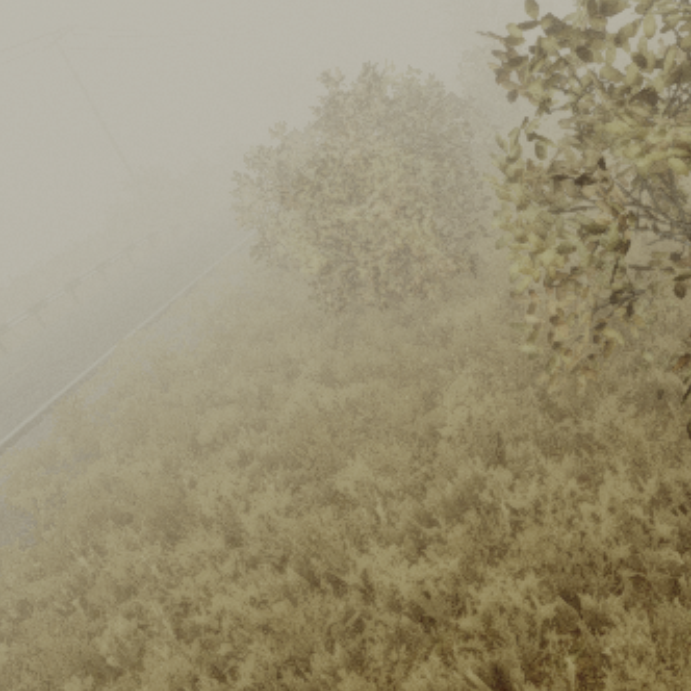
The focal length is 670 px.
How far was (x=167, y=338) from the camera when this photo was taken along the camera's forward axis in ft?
49.9

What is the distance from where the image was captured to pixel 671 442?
5070 mm

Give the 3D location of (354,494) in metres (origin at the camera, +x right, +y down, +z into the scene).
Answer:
(0.07, 1.34, 6.12)

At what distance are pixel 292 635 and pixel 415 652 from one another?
0.89m

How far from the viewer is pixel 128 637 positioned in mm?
6023

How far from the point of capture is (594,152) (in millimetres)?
4688

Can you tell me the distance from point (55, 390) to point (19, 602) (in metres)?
7.88

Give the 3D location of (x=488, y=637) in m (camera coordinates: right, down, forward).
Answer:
(0.89, 1.84, 4.34)

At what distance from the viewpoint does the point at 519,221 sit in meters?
5.73

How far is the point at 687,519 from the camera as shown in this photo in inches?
181

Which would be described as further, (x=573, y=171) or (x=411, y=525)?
(x=411, y=525)

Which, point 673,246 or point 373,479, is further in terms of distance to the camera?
point 673,246

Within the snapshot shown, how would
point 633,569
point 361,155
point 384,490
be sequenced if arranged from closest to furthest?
point 633,569
point 384,490
point 361,155

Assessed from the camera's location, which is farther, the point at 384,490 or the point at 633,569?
the point at 384,490

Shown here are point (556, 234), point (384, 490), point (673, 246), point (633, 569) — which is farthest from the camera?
point (673, 246)

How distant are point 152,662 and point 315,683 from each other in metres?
1.48

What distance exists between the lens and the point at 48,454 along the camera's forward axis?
10.7 m

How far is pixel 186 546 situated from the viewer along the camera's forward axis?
6.14 m

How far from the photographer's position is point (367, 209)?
9471 millimetres

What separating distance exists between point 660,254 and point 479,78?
16166 mm

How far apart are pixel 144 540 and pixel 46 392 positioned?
28.0ft

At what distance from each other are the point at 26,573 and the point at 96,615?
137cm

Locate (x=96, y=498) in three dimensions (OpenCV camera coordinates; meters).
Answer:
(-3.18, 1.93, 8.48)
